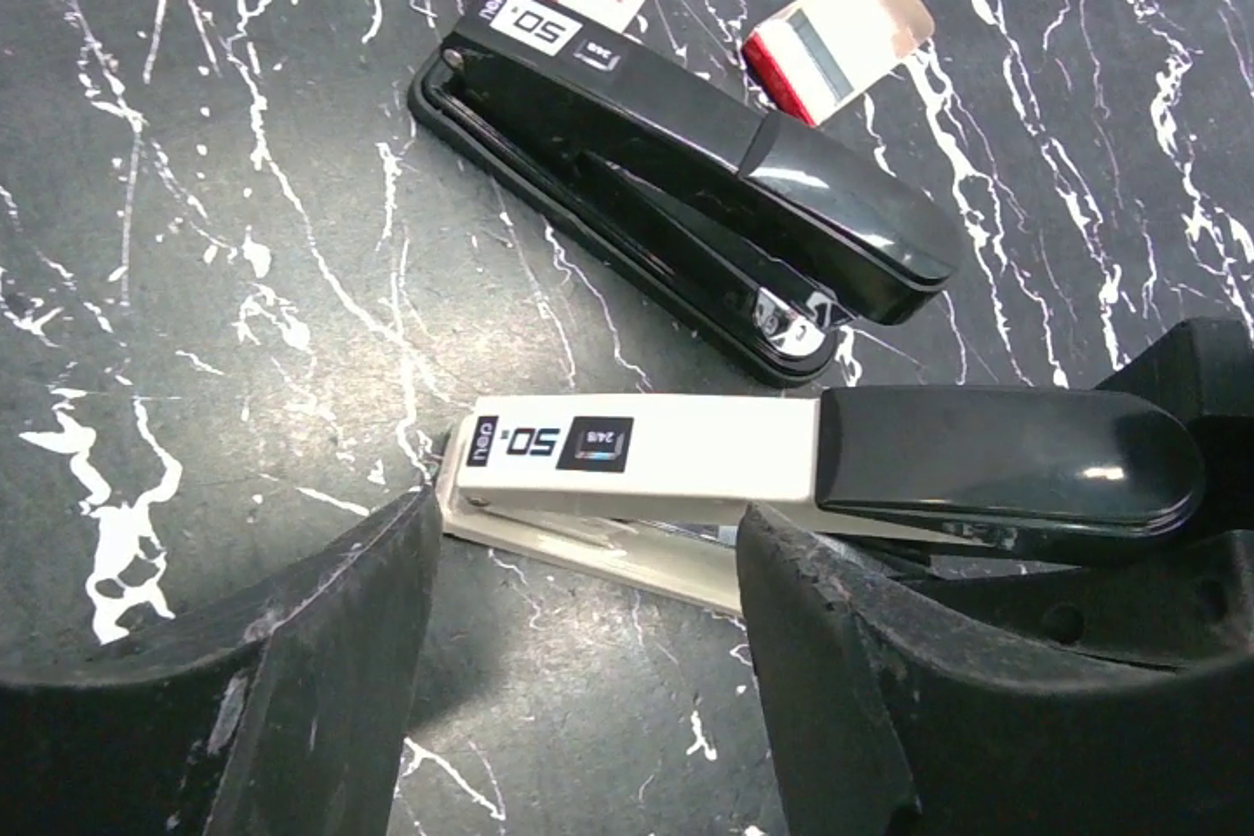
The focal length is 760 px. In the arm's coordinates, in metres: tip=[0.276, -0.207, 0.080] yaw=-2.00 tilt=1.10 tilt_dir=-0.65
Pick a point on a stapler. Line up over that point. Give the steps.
Stapler: pixel (758, 227)
Where the gripper would land: (520, 522)
Error right in the image ≈ 0.056 m
Error up in the image ≈ 0.079 m
Image right, in the arm's axes = (cos(yaw), sin(yaw)) = (cos(-2.00), sin(-2.00)) = (-0.416, -0.909)
Image up, in the arm's axes = (-sin(yaw), cos(yaw)) = (0.909, -0.416)
Move = error right × image right + error up × image up = 0.056 × (-0.416, -0.909) + 0.079 × (0.909, -0.416) = (0.049, -0.084) m
Target = tip + move = (0.276, -0.207) + (0.049, -0.084) = (0.325, -0.291) m
Distance to move = √(0.049² + (-0.084)²) = 0.097 m
Lined up before the move (within 0.02 m)? 0.097 ≥ 0.02, so no
